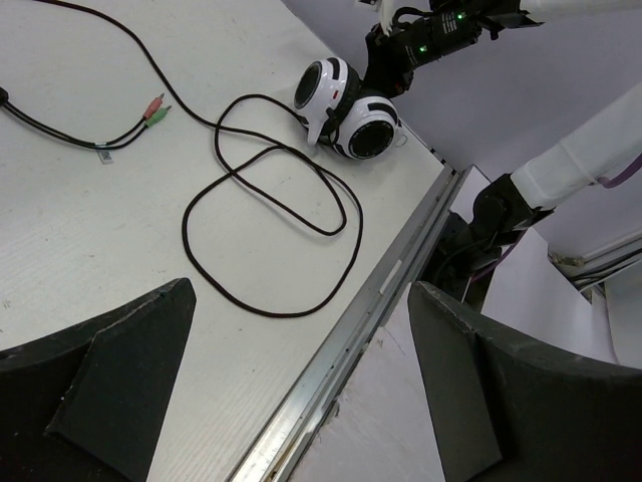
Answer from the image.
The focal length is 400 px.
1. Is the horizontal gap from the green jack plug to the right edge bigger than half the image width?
yes
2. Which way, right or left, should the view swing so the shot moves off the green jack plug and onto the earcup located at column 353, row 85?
right
